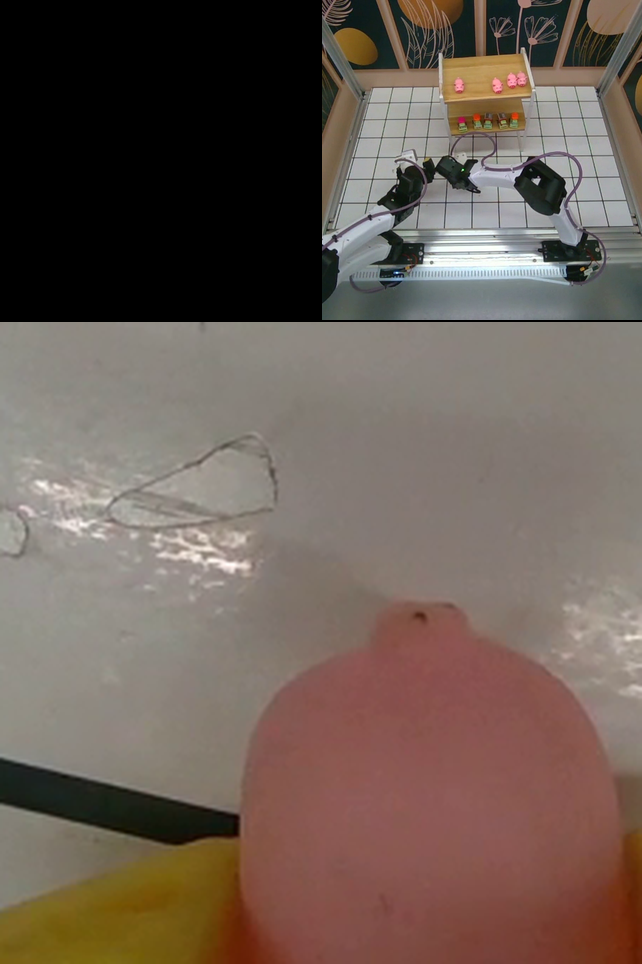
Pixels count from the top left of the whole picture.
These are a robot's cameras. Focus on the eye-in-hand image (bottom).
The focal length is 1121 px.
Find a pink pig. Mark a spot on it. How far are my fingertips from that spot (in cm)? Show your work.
Where the fingertips would meet: pixel (439, 895), depth ≈ 9.3 cm
Pink pig: pixel (422, 843), depth ≈ 7.9 cm
Forward = object depth − fingertip depth = 7.9 − 9.3 = -1.4 cm
Right of the fingertips ≈ -0.2 cm
Down from the fingertips ≈ -0.9 cm
Distance = √(forward² + right² + down²) = √((-1.4)² + (-0.2)² + (-0.9)²) = 1.7 cm
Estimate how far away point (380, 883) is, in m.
0.08
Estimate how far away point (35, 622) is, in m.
0.10
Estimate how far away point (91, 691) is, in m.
0.10
